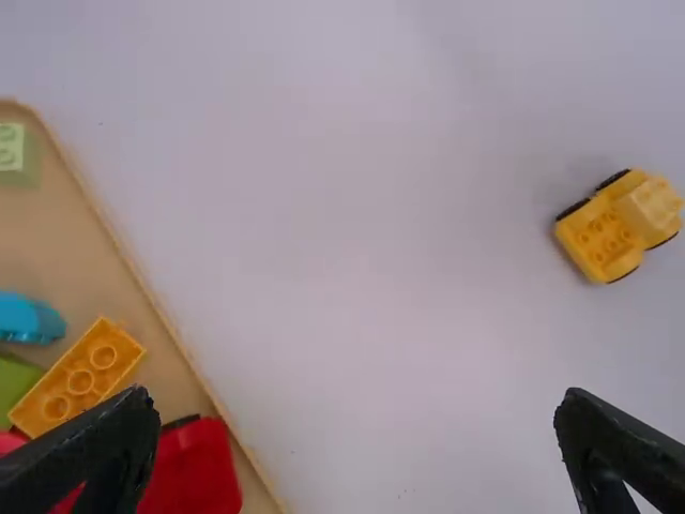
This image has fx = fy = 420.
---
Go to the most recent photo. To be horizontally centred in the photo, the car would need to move left.
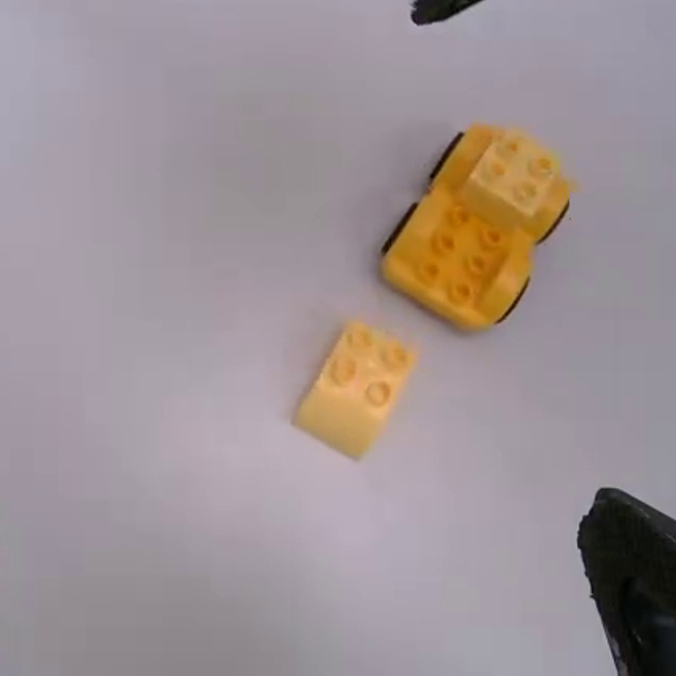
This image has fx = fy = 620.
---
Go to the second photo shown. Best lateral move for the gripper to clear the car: left.
